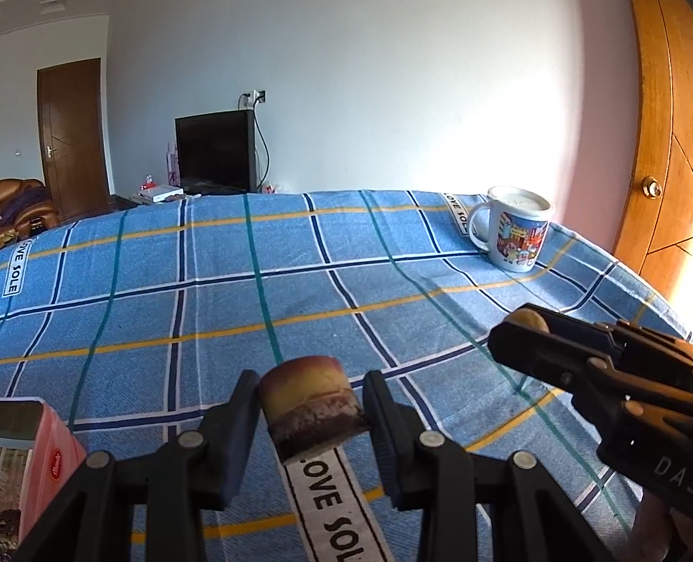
Operator: what depth is the surface at [122, 529] at
Robot: Its depth is about 4.3 centimetres.
Operator: The surface at [153, 298] — depth?
Robot: I'd estimate 26.5 centimetres.
Operator: does the surface at [134, 82] sit further than 440 centimetres away from the lens
Robot: No
Operator: From the viewpoint of this shot, is the surface at [302, 167] under 80 centimetres away?
Robot: No
Operator: how far away is the surface at [269, 454] from the camera in this shot
Robot: About 15.2 centimetres.
